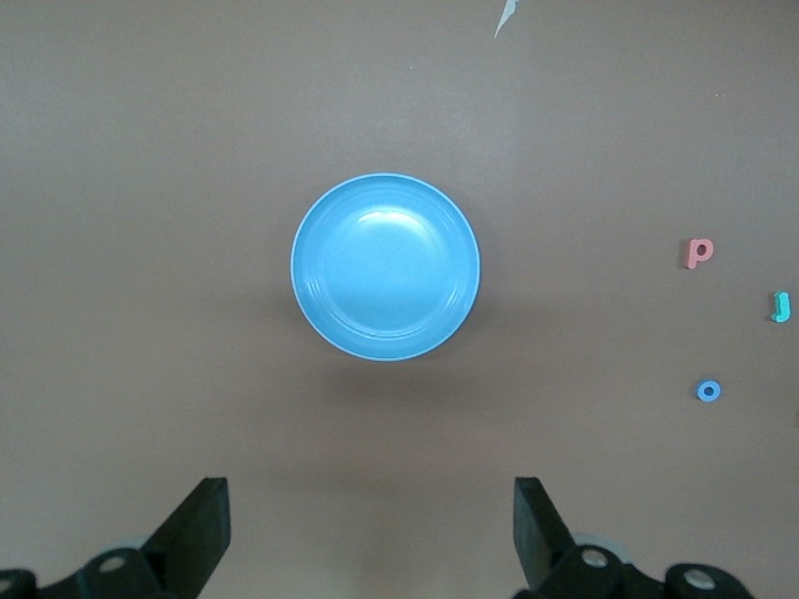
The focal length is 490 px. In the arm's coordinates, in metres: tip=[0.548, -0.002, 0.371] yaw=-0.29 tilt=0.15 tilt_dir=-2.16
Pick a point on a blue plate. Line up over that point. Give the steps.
Blue plate: at (383, 252)
Going straight down, the gripper lands at: (408, 283)
Gap right in the image ≈ -0.026 m
Gap up in the image ≈ 0.034 m
Image right, in the arm's axes = (cos(yaw), sin(yaw)) = (cos(-0.29), sin(-0.29)) = (0.958, -0.286)
Image up, in the arm's axes = (-sin(yaw), cos(yaw)) = (0.286, 0.958)
Move = gap right × image right + gap up × image up = -0.026 × (0.958, -0.286) + 0.034 × (0.286, 0.958) = (-0.015, 0.040) m
New position = tip + move = (0.548, -0.002) + (-0.015, 0.040) = (0.533, 0.038) m
Length of the move = √((-0.015)² + 0.040²) = 0.043 m
Lined up before moving (within 0.02 m)? 0.043 ≥ 0.02, so no
